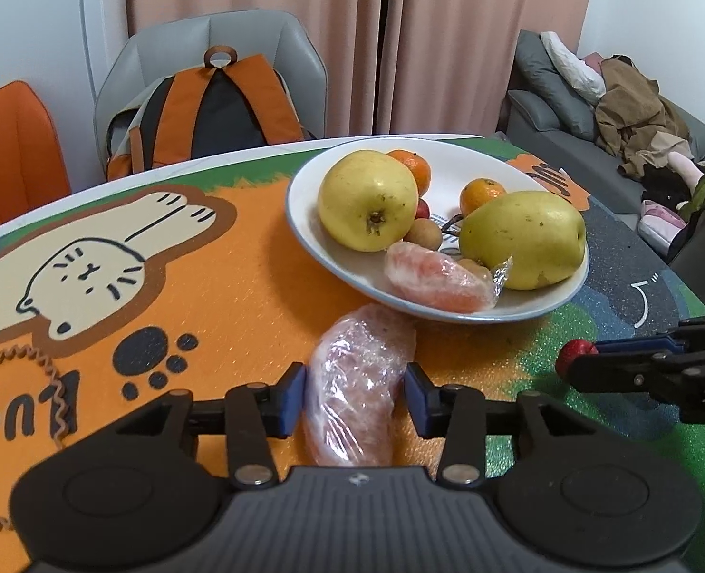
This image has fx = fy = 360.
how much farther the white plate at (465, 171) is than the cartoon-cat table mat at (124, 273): 2.9 in.
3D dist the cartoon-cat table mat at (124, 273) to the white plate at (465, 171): 11.3 in.
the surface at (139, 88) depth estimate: 20.5 in.
